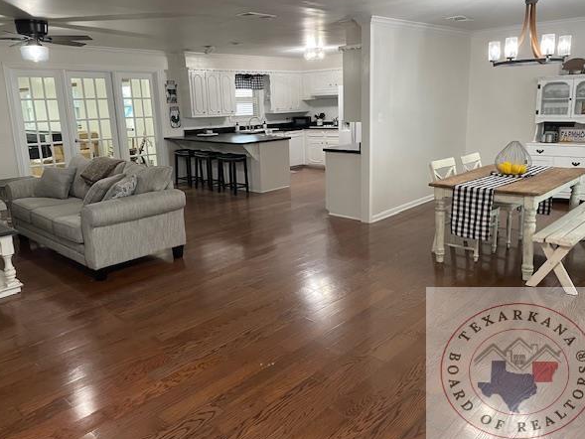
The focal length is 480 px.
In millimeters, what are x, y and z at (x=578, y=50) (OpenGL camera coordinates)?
(3559, 2107, -6004)

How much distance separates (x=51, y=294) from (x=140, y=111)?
488 cm

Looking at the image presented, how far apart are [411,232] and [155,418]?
3525mm

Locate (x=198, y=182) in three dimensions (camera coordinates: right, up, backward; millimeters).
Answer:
(-1644, 650, -8424)

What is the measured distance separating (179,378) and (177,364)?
0.51 feet

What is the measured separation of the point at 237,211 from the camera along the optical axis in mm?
6407

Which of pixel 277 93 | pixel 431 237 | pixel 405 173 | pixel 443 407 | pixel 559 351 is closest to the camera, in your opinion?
pixel 443 407

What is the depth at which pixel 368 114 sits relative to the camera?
523 centimetres

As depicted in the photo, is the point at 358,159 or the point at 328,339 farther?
the point at 358,159

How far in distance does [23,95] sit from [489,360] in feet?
21.8

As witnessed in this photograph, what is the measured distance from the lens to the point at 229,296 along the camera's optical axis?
3.64m

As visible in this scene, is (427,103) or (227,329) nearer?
(227,329)

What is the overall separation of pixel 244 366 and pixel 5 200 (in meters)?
4.07

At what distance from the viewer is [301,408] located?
2.32 metres

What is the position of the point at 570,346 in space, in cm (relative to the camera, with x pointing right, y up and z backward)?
(157, -71, -275)

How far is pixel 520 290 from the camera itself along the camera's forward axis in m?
3.54

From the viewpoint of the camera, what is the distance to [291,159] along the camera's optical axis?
9944 mm

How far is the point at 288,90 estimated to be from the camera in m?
10.1

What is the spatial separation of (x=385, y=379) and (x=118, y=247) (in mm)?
2523

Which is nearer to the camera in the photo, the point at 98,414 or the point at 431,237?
the point at 98,414

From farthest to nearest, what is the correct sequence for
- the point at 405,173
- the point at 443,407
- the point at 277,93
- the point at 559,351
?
the point at 277,93 > the point at 405,173 > the point at 559,351 > the point at 443,407

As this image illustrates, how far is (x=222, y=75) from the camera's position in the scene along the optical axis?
349 inches

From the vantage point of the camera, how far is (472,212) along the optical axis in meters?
3.83
